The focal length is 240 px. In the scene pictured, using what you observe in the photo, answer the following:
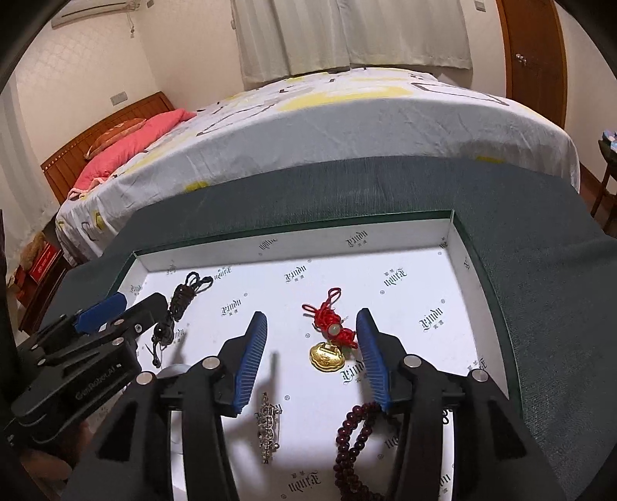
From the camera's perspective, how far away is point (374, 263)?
178 millimetres

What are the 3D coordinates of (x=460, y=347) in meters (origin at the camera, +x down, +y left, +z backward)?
(0.055, -0.092, -0.118)

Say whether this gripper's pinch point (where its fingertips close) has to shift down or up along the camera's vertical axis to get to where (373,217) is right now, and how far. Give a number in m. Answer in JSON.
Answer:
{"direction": "up", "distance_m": 0.066}

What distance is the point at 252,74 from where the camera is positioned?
1.317 meters

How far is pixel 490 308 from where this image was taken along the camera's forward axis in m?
0.103

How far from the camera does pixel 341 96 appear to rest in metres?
0.363

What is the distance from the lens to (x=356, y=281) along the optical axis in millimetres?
171

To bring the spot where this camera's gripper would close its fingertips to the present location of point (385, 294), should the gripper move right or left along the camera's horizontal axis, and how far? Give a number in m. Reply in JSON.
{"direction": "right", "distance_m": 0.050}

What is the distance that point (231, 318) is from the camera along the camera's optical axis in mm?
173

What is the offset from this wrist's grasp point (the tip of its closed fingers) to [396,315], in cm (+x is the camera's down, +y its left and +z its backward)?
(0.1, -5.5, -1.6)

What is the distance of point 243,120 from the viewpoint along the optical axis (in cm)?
42.0

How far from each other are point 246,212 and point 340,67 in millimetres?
1550

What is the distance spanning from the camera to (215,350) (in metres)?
0.157

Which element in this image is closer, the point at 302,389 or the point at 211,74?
the point at 302,389

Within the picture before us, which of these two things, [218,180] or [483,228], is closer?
[483,228]

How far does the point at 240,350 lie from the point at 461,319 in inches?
5.28

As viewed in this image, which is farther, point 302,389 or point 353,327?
point 353,327

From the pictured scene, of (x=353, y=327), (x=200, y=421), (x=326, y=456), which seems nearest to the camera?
(x=200, y=421)

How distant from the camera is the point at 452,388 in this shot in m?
0.064

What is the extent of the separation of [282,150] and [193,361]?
350mm

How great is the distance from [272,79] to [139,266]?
1.723 meters

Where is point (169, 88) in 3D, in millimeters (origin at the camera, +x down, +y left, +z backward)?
(-1534, 1275, -1418)

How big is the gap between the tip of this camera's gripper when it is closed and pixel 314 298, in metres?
0.041

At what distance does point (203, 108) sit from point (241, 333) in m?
2.128

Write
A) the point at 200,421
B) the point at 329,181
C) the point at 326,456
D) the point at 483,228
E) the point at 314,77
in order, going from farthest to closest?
the point at 314,77, the point at 329,181, the point at 483,228, the point at 326,456, the point at 200,421

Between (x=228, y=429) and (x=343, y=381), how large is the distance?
80mm

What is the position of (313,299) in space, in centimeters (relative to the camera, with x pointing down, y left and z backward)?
(3.0, -0.1, -16.9)
